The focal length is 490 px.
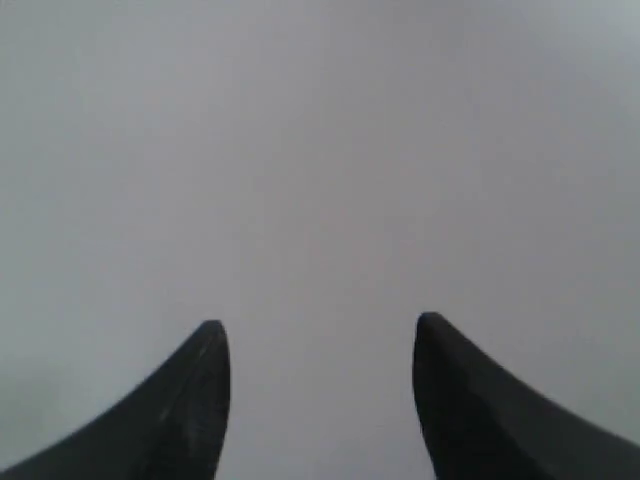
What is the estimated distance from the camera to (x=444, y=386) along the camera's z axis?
95mm

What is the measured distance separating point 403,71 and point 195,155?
178 millimetres

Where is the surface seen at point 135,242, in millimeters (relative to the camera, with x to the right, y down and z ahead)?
(-134, 18, 363)

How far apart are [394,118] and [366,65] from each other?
1.93 inches

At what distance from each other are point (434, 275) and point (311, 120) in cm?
15.2

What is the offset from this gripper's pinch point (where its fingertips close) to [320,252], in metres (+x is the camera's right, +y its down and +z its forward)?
(0.002, -0.006, 0.249)

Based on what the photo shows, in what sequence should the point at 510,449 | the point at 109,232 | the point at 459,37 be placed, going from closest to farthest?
the point at 510,449 < the point at 109,232 < the point at 459,37

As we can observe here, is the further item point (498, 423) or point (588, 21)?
point (588, 21)

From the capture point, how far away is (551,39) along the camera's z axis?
1.343 feet

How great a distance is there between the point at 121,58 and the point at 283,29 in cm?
12.8

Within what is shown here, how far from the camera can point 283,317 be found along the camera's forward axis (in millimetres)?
360

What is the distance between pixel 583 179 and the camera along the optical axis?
1.283 feet

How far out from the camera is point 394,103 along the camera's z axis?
392 mm

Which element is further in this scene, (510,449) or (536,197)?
(536,197)

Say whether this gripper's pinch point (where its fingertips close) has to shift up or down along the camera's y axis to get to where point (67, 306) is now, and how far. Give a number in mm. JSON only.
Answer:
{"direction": "down", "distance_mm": 32}

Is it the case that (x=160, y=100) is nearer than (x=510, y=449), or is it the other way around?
(x=510, y=449)

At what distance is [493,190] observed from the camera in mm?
385

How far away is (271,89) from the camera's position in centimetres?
38.7

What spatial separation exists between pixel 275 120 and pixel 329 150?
4.8cm

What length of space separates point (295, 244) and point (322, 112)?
0.11 meters

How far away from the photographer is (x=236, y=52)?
391 millimetres

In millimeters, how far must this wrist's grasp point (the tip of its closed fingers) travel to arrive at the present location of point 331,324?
245

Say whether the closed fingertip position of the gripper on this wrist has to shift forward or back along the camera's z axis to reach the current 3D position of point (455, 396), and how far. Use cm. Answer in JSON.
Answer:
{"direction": "back", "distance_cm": 3.1}

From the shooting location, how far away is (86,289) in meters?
0.36

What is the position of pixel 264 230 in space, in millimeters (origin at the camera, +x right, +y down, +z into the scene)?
(-40, 10, 369)

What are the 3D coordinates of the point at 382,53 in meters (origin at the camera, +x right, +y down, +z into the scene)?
(0.052, -0.132, 0.398)

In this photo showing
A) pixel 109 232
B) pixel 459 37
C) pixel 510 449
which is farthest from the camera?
pixel 459 37
